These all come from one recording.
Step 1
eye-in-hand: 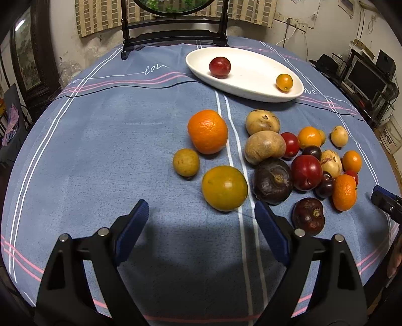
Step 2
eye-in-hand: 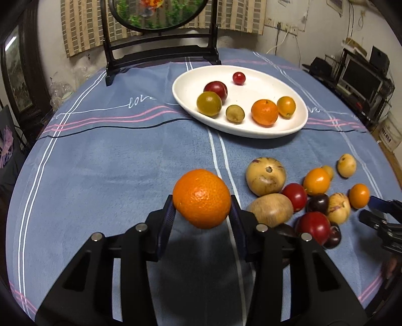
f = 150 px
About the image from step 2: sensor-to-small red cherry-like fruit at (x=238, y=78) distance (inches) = 12
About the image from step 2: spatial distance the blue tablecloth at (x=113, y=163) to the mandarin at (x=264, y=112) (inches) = 9
